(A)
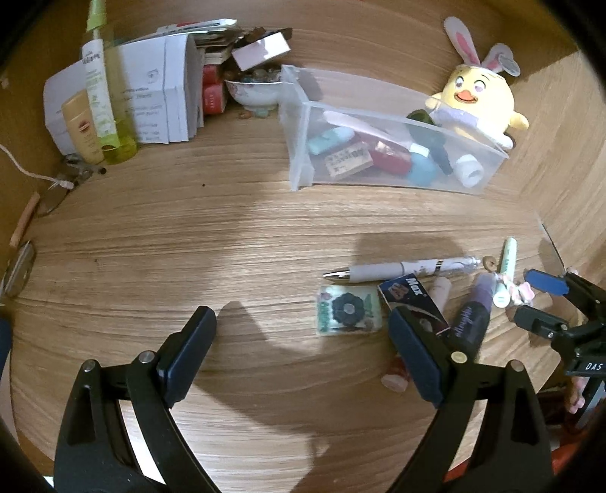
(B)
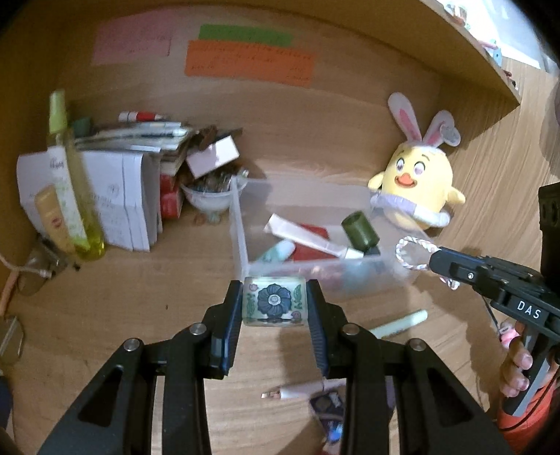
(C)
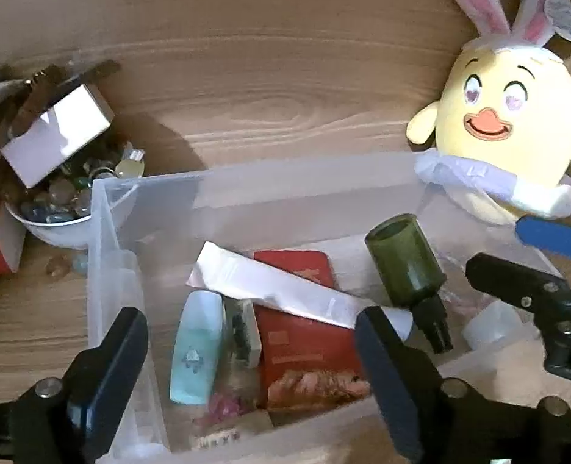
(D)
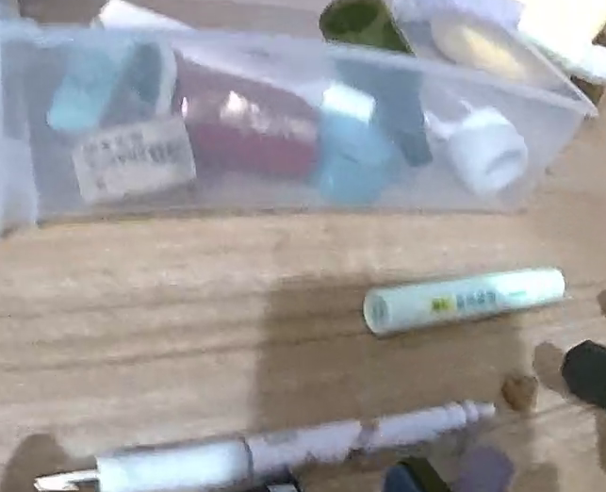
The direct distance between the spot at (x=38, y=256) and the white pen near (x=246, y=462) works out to 9.5 cm.
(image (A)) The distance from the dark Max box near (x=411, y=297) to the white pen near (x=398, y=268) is 2.6 cm.
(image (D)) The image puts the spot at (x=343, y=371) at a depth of 18.5 cm.
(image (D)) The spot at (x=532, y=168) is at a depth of 27.0 cm.
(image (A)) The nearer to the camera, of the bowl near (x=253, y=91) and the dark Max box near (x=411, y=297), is the dark Max box.
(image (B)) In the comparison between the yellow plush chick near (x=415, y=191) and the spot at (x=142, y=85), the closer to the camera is the spot at (x=142, y=85).
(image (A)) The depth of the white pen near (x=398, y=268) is 14.4 cm.
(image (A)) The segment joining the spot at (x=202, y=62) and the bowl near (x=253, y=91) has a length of 8.0 cm.
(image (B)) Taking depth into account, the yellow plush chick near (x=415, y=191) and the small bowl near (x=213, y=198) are 34.3 cm apart.
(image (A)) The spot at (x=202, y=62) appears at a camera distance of 19.5 cm.
